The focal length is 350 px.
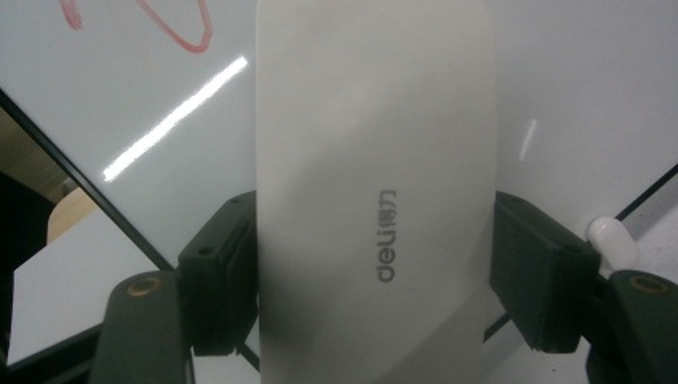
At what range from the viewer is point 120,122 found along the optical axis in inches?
3.92

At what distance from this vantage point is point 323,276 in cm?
8.8

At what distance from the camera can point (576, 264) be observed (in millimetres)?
67

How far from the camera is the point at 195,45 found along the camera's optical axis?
0.10 meters

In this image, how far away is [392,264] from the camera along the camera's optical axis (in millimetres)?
88

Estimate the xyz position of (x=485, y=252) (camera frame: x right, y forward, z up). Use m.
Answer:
(0.038, 0.091, -0.016)

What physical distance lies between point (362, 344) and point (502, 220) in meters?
0.05

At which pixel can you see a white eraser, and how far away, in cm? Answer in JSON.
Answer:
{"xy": [371, 192], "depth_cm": 8.8}

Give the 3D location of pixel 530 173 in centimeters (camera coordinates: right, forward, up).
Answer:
(6.8, 12.3, 0.7)

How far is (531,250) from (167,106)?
103 mm

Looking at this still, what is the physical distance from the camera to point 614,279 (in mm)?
64

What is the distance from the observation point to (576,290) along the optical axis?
6.8 cm

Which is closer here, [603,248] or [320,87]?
[320,87]

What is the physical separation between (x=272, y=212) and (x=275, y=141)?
0.02 metres

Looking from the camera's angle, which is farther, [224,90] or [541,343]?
[224,90]

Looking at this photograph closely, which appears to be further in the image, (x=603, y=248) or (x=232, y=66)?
(x=603, y=248)

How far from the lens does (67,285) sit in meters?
0.26

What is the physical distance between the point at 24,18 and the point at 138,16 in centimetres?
2.9
